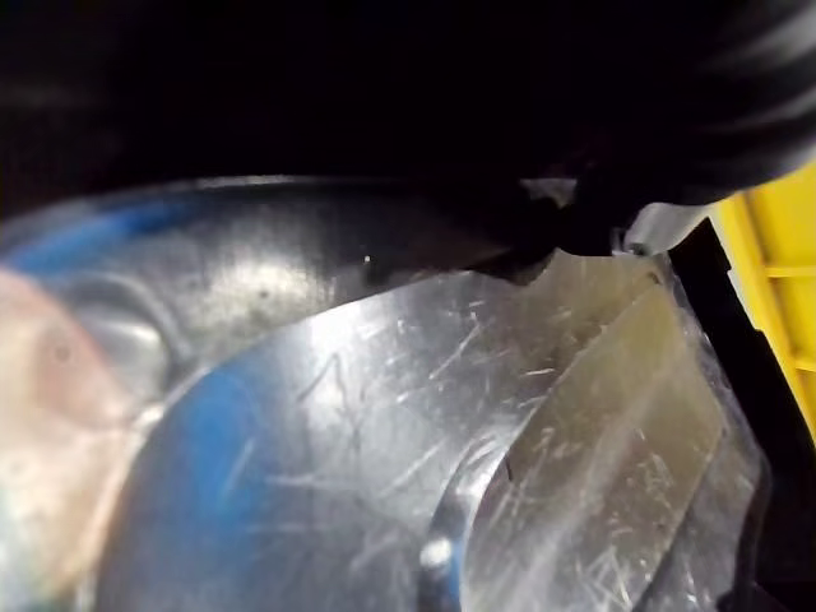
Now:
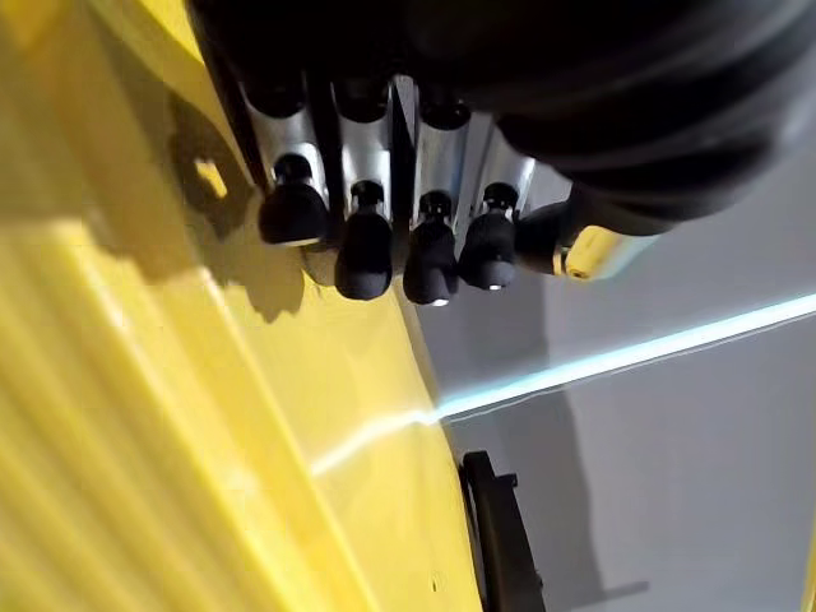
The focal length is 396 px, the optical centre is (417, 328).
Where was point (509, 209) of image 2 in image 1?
moved
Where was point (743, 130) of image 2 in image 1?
on the gripper
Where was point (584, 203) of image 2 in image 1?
on the gripper
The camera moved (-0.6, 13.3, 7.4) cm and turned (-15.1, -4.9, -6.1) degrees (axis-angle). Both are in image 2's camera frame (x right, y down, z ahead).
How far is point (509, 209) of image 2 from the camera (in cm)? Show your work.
Match in image 1: it moved, so can't triangulate
Depth ~ 11.0 cm
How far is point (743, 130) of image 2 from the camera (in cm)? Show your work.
Match in image 1: it moves with the camera, so can't triangulate
Depth ~ 5.0 cm
